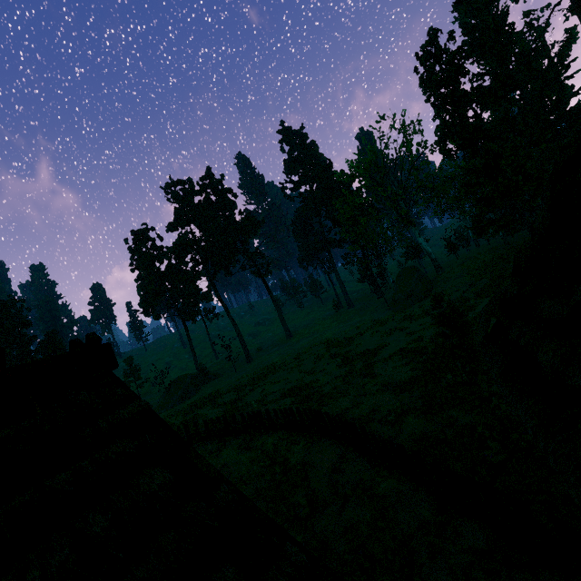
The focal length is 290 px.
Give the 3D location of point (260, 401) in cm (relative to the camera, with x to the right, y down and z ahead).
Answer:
(-221, 833, 2177)

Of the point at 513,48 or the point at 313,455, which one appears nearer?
the point at 313,455

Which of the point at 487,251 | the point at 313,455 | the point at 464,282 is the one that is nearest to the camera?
the point at 313,455

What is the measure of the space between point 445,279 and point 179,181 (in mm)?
47449

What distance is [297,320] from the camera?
71.6 meters

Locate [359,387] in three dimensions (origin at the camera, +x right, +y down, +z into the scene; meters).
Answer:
(4.11, 5.80, 17.42)

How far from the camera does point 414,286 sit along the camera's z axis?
38.7m

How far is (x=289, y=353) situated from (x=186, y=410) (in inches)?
591

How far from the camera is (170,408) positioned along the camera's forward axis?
3809 cm

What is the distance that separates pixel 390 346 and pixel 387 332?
5328 mm

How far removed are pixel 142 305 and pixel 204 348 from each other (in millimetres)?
34758

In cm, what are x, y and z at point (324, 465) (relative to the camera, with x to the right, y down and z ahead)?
(131, 674, 1121)

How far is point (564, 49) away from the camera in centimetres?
3722

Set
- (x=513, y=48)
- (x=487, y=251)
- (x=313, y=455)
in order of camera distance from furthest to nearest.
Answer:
(x=513, y=48), (x=487, y=251), (x=313, y=455)

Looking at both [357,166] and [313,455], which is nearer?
[313,455]

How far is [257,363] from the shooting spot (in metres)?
44.6

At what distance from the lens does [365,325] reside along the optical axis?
37.1 metres

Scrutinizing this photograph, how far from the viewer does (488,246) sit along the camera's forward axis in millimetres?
41094

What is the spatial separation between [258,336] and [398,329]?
166 feet

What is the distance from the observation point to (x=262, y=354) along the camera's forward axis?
53.2 m

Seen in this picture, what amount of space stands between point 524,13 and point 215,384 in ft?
213

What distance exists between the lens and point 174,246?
4666cm

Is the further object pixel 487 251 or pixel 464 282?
pixel 487 251
